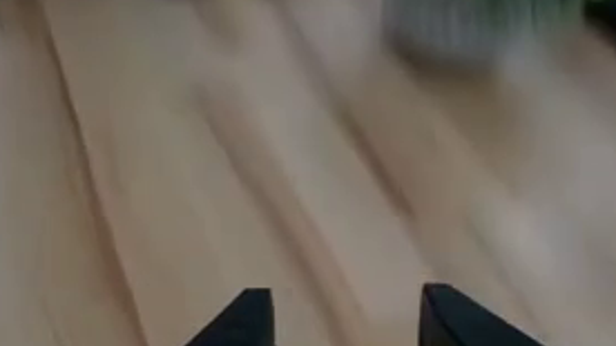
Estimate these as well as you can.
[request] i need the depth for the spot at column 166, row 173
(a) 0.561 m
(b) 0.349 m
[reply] b
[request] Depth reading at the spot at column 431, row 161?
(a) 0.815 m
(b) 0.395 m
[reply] b
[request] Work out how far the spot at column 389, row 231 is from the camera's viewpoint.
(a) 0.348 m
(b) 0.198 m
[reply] a
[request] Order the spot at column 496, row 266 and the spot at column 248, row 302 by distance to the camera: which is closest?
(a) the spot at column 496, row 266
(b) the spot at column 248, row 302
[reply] b
